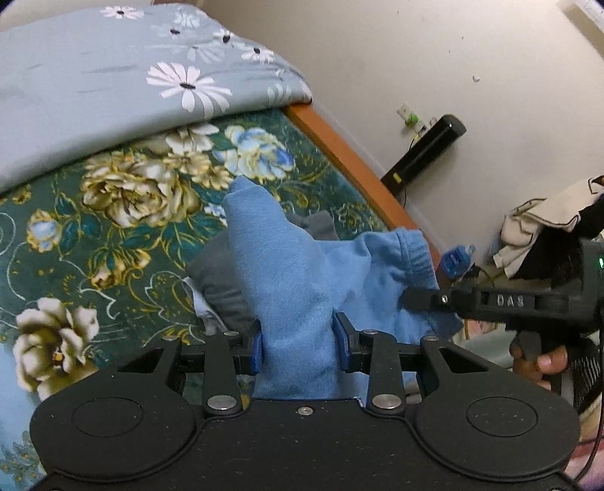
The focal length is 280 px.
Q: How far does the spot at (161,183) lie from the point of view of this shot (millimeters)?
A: 470
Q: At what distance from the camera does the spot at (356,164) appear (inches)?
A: 32.7
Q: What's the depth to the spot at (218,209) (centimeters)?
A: 50.9
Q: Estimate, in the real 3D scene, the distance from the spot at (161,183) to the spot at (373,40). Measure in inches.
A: 70.5
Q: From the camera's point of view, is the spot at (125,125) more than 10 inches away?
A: yes
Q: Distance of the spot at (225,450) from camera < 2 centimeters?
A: no
